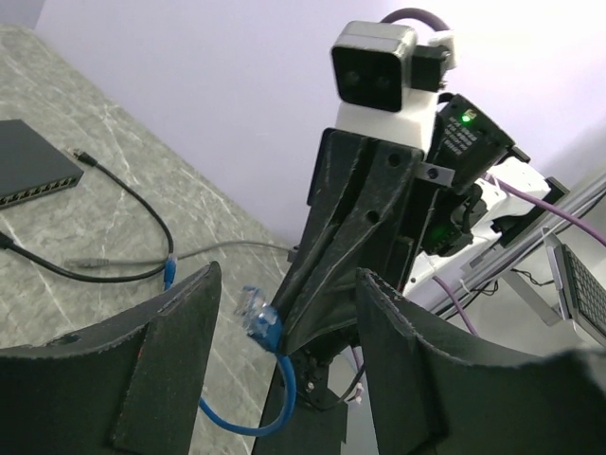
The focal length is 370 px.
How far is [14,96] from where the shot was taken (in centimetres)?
52.5

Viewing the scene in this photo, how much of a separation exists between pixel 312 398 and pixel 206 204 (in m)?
0.384

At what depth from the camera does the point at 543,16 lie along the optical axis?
0.623m

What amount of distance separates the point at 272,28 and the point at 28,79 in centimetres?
40.6

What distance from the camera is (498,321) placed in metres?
0.909

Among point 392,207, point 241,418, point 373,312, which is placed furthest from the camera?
point 241,418

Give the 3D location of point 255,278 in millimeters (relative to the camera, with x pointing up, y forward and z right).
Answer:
(-80, 614, -77)

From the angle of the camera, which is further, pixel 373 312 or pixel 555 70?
pixel 555 70

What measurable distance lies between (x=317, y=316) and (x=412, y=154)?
9.6 centimetres

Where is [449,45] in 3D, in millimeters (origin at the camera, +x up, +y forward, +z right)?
(97, 194, 78)

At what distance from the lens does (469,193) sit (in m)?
0.299

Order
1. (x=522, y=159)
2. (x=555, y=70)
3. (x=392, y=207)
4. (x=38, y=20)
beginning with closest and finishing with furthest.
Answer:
(x=392, y=207)
(x=522, y=159)
(x=555, y=70)
(x=38, y=20)

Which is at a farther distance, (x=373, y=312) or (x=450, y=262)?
(x=450, y=262)

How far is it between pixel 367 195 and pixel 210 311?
4.03 inches

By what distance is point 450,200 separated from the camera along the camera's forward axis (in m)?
0.312

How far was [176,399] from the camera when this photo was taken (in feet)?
0.328

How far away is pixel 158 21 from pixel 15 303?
1.902 feet

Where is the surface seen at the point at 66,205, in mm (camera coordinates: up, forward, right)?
(30, 446, -285)

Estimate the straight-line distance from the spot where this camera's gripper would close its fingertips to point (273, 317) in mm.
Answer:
19

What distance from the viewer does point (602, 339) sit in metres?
0.607

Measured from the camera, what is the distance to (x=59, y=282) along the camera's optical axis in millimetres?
365

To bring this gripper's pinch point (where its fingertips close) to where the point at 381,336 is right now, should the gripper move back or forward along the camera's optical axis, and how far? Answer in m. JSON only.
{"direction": "back", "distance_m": 0.048}

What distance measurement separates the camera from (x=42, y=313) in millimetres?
332

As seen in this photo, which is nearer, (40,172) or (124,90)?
(40,172)

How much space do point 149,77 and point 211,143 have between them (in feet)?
0.567

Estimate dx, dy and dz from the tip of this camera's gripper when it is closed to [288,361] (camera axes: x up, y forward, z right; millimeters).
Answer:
(-50, 40, -1)

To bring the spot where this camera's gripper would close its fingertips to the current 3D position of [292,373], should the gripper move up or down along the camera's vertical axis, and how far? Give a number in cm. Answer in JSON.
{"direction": "down", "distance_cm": 5.9}
